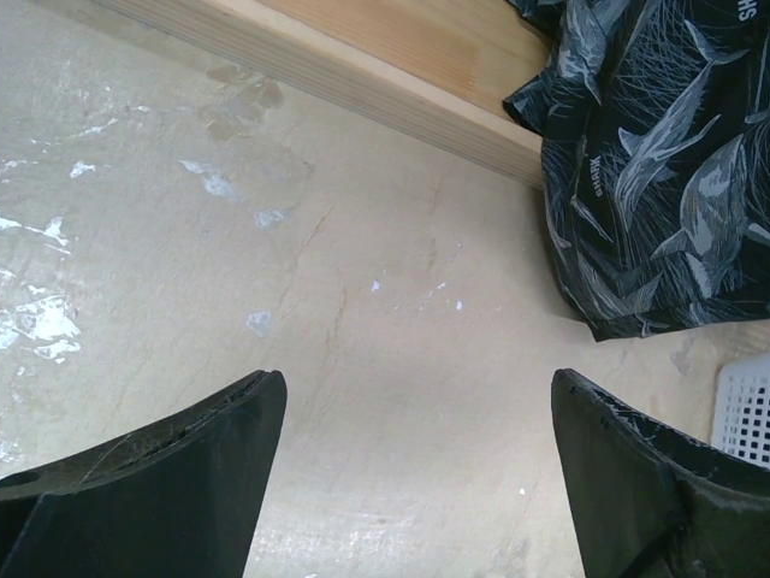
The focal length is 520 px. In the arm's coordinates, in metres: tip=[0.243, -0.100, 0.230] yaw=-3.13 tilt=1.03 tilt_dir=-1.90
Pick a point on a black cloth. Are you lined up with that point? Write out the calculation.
Black cloth: at (738, 119)
Where the gripper would land if lowered vertically: (266, 363)
Offset right in the picture ≈ 0.170 m
Offset up in the picture ≈ 0.119 m
Picture right, in the arm's axes = (cos(yaw), sin(yaw)) = (cos(-3.13), sin(-3.13)) = (-1.000, -0.012)
Picture up, in the arm's axes = (-sin(yaw), cos(yaw)) = (0.012, -1.000)
Move = offset right × picture right + offset up × picture up = 0.170 × (-1.000, -0.012) + 0.119 × (0.012, -1.000) = (-0.169, -0.121) m
New position = tip + move = (0.243, -0.100) + (-0.169, -0.121) = (0.074, -0.221) m
Length of the move = √((-0.169)² + (-0.121)²) = 0.208 m
Lined up (within 0.02 m)? 0.208 ≥ 0.02, so no
